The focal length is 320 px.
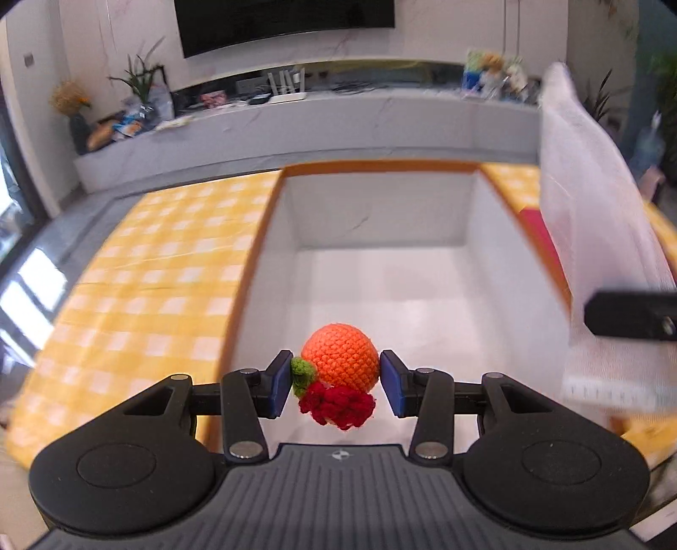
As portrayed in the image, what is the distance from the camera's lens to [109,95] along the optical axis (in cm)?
143.5

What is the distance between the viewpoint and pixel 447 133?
154.5 centimetres

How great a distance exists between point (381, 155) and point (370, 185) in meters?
1.37

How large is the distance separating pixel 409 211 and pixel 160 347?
0.31 m

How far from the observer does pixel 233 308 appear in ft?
0.60

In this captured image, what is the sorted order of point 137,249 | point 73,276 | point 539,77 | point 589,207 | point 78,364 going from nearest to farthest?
point 589,207, point 78,364, point 137,249, point 73,276, point 539,77

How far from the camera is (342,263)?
1.201 ft

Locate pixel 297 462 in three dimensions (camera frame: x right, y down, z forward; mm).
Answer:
(-9, 38, 60)

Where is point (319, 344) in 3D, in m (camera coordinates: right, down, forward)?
(-0.009, 0.026, 0.137)

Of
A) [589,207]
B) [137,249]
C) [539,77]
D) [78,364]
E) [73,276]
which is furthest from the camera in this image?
[539,77]

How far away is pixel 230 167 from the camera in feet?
5.31

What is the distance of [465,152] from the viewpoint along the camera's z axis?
61.87 inches

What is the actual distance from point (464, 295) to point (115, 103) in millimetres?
2386

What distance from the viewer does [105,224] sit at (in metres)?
1.37

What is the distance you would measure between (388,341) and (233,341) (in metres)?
0.15

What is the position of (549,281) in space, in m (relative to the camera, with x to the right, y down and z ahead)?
(0.141, -0.002, 0.181)

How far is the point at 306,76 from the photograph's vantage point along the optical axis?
152.9cm

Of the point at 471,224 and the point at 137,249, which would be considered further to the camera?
the point at 137,249

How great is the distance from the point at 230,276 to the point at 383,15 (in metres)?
1.66

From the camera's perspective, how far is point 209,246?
0.42m

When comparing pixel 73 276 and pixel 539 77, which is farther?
pixel 539 77

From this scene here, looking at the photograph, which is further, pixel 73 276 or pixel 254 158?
pixel 254 158

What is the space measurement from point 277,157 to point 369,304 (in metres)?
1.55
